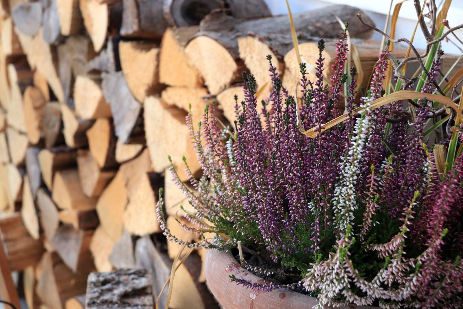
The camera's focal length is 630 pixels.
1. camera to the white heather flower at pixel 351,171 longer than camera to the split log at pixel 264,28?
No.
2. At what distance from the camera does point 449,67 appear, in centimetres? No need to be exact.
About 84 cm.
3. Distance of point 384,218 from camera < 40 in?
Yes.
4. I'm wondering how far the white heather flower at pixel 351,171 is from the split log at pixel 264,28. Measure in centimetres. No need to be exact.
About 49 cm.
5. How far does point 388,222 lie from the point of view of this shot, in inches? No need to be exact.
About 24 in.
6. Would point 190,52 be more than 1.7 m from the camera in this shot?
No.
